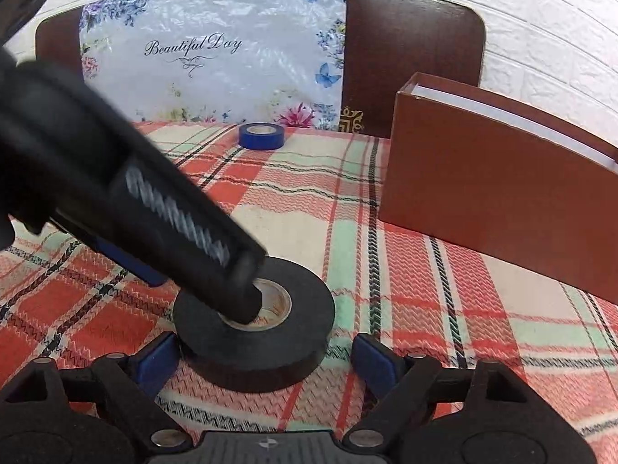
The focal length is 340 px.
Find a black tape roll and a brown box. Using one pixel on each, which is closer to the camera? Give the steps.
Black tape roll: at (249, 361), depth ≈ 11.2 cm
Brown box: at (486, 172), depth ≈ 18.2 cm
Depths: 11.2 < 18.2
Closer: black tape roll
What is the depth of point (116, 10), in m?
0.41
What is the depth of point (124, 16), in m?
0.41
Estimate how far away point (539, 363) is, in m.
0.13
